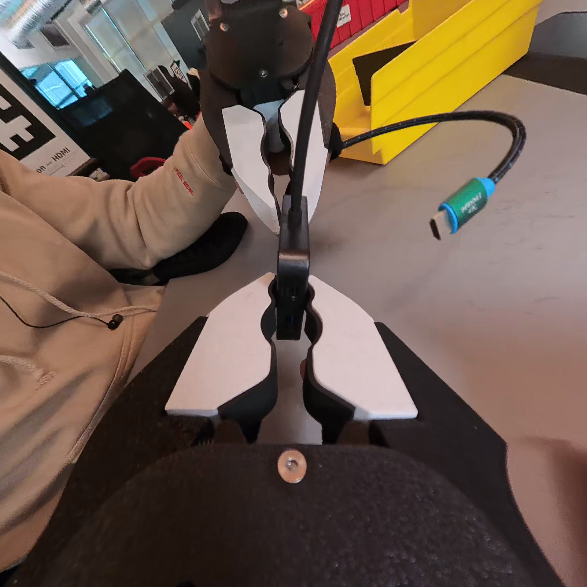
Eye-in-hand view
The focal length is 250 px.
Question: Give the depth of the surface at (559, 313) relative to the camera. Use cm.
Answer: It's roughly 15.0cm from the lens.

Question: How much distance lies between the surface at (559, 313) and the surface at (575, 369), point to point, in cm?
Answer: approx 3.5cm

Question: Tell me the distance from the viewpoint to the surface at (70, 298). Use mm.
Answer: Depth: 328mm.

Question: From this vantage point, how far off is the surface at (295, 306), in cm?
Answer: About 11.7cm from the camera.

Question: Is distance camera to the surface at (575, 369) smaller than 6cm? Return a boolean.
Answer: false

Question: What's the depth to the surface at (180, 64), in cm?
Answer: Approximately 471.6cm.

